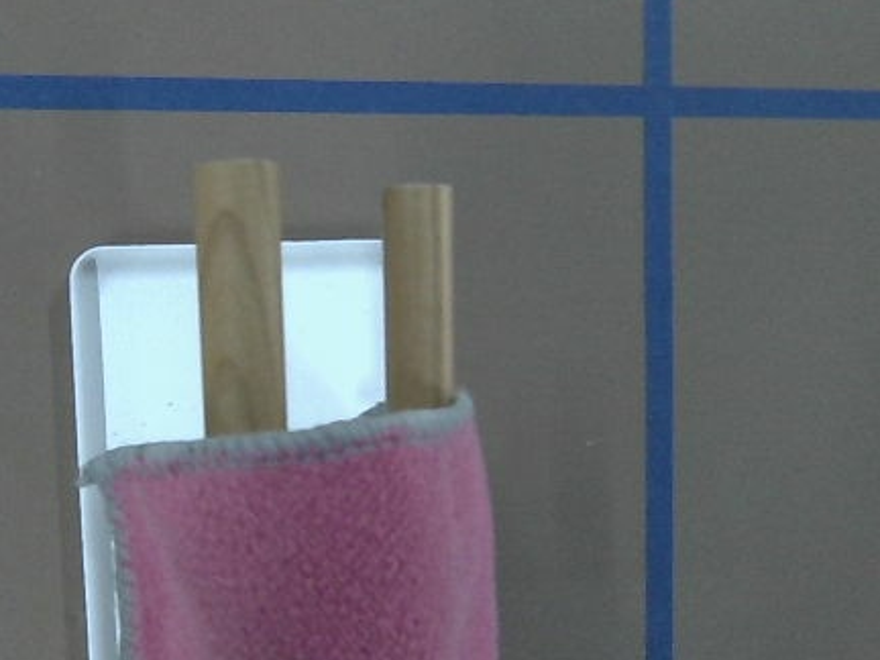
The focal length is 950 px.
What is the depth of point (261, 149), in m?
0.297
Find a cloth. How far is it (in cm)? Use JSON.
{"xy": [306, 571], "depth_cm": 15.8}
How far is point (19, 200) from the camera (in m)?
0.285
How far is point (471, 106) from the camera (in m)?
0.308
